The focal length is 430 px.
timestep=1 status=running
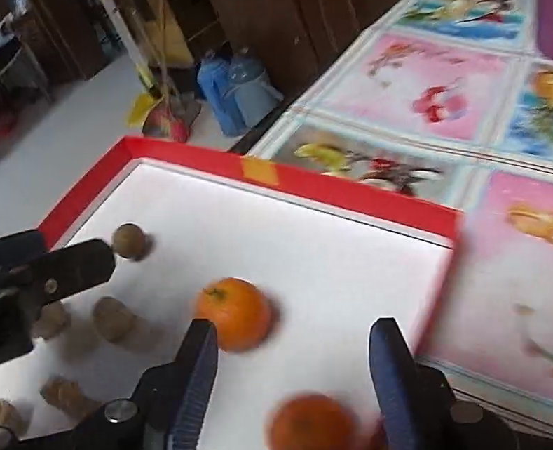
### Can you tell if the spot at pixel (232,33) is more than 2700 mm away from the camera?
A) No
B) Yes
A)

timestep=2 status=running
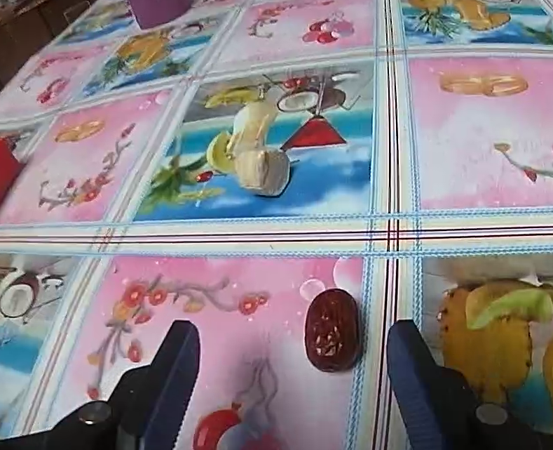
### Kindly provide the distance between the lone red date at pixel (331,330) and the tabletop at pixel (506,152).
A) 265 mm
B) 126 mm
B)

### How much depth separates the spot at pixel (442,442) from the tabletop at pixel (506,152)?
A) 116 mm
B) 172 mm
A)

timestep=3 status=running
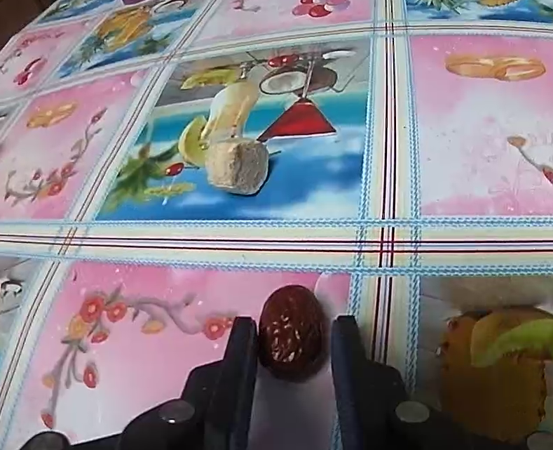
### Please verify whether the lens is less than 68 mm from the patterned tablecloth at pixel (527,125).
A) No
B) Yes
A)

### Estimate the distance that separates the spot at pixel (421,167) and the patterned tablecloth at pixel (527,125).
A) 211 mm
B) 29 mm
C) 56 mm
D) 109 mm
C)

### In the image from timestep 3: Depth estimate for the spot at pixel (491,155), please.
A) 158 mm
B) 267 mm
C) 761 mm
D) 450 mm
A)

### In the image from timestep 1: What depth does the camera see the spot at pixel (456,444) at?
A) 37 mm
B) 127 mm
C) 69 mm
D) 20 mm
C)

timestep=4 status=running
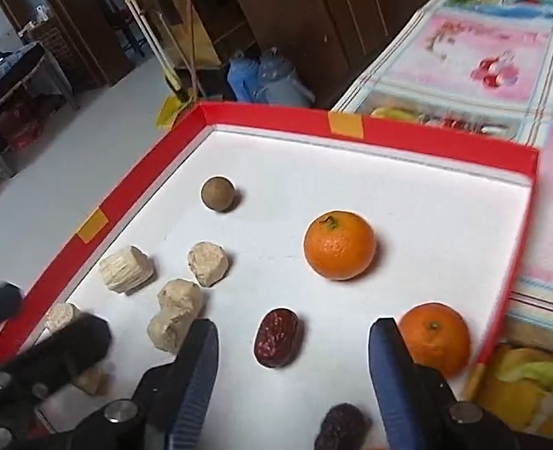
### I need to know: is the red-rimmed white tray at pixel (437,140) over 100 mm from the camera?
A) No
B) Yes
B)

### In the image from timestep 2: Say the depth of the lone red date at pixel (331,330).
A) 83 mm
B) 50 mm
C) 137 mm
C)

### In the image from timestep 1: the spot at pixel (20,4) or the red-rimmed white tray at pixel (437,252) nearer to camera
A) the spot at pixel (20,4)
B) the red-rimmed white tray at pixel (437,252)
B)

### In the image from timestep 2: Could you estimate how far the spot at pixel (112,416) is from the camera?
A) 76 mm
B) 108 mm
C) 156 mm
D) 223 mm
A)

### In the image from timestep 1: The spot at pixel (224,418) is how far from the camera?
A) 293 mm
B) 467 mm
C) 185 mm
C)

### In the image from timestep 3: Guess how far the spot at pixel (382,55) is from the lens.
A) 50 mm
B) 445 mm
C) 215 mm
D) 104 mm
C)

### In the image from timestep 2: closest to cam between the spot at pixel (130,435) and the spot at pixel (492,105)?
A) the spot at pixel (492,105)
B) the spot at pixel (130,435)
B)

